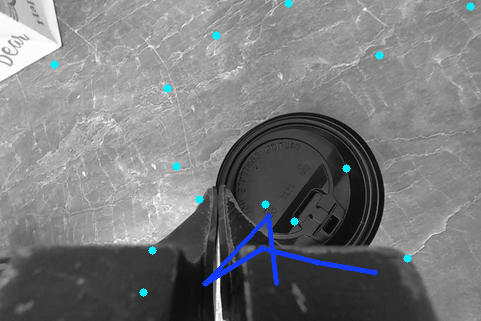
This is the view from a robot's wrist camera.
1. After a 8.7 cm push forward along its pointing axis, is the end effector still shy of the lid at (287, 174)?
No.
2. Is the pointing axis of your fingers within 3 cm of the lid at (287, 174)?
No.
